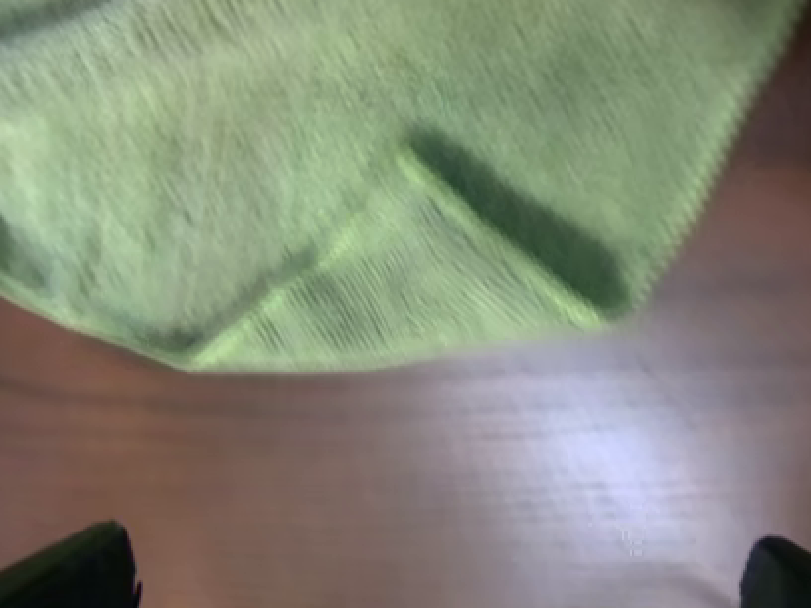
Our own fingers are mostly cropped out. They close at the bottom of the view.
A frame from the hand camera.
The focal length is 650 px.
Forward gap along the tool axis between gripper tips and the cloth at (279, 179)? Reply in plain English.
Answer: Looks like 0.117 meters.
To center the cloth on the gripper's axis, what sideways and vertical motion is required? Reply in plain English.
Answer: Shift 0.046 meters to the left and 0.037 meters up.
